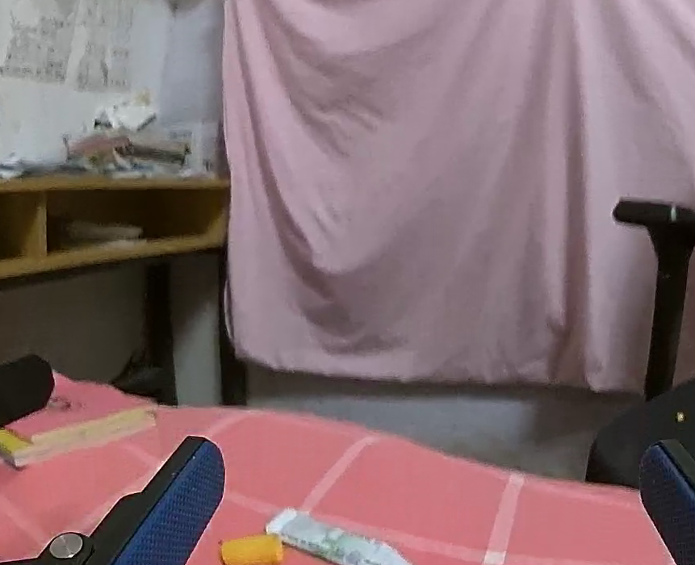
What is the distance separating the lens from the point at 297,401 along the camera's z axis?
1.251m

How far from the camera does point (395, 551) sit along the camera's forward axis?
0.213m

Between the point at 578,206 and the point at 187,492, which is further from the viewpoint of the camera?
the point at 578,206

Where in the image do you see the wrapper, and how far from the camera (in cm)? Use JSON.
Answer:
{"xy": [345, 549], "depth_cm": 21.8}

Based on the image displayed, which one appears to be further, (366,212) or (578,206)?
(366,212)

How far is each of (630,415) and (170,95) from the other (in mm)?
1362

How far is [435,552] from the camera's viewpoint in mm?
218

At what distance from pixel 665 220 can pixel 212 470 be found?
18.16 inches

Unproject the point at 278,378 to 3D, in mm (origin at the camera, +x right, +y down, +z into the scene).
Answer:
(-182, 244, 1261)

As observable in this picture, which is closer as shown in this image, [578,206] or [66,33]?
[578,206]

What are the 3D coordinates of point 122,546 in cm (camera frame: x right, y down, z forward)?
(-3.9, 4.2, 6.8)

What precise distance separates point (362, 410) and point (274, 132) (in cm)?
68.7

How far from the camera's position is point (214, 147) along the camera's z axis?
1178 millimetres

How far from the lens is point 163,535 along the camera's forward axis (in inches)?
3.10

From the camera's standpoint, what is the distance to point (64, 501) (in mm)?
249

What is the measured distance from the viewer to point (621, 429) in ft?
1.279

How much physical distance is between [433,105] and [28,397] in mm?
978

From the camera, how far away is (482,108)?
932 millimetres
